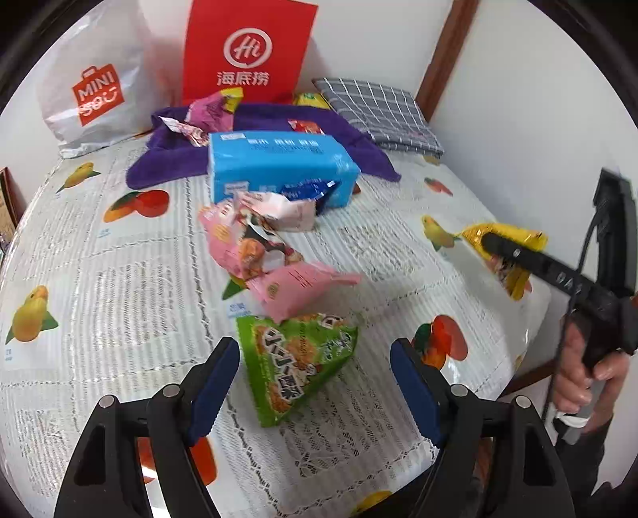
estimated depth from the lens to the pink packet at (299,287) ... 15.4 centimetres
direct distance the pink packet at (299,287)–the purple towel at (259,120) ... 39.7 centimetres
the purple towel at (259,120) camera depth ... 38.9 centimetres
